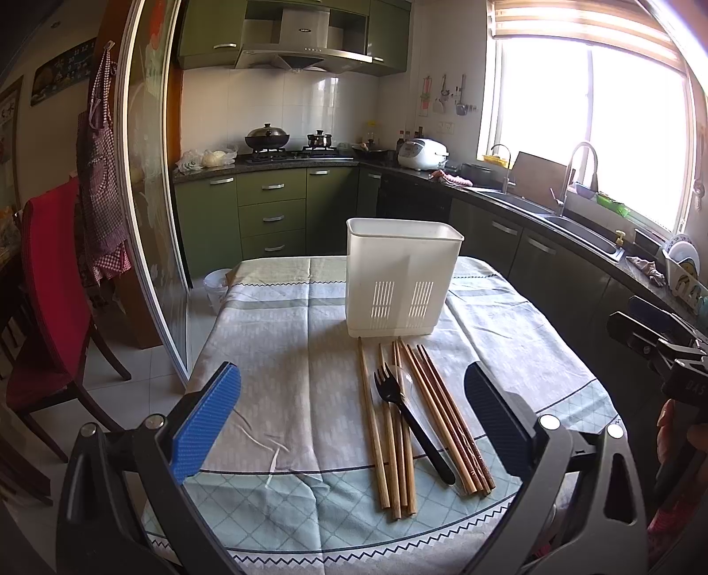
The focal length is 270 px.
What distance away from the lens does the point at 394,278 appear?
0.334 m

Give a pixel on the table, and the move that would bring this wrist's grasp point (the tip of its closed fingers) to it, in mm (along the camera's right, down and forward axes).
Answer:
(275, 376), offset (-95, 72, 186)

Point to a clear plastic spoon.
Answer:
(405,376)

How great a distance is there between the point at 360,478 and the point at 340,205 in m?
1.873

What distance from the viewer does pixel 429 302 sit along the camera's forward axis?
36.2 centimetres

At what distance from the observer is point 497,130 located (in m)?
1.416

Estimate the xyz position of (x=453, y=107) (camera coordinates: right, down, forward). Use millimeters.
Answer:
(730, -1307, 1531)

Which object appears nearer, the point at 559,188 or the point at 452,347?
the point at 452,347

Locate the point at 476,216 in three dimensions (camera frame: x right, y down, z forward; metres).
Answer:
(0.545, -0.320, 1.075)

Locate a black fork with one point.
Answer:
(409,420)

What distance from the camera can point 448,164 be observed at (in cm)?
159.4

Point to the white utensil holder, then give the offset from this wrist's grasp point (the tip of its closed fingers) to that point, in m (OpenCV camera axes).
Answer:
(401, 283), offset (0.062, -0.043, 0.209)

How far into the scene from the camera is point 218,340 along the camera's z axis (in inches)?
14.01

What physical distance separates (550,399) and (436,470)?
20.6cm

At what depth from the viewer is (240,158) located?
1.717m

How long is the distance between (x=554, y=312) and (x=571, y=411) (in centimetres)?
72.4

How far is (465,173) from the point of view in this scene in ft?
4.776

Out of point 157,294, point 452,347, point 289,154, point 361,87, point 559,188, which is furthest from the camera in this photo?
point 361,87

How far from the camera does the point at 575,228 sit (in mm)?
944

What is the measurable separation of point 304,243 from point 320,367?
66.83 inches

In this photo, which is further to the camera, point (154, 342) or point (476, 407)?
point (154, 342)
